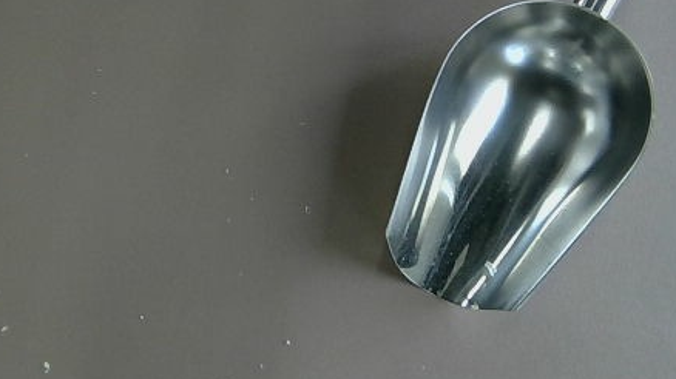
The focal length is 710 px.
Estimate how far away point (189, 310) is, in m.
0.339
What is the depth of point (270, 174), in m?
0.351
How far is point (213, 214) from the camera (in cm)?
34.7
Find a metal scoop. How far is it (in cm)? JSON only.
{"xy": [536, 120], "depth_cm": 33.8}
